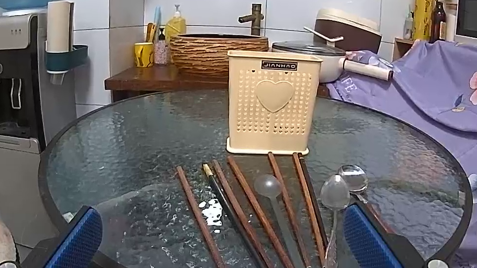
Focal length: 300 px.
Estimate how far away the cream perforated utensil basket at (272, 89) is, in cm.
46.0
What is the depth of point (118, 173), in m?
0.397
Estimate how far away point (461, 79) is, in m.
0.800
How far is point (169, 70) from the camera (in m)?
1.201
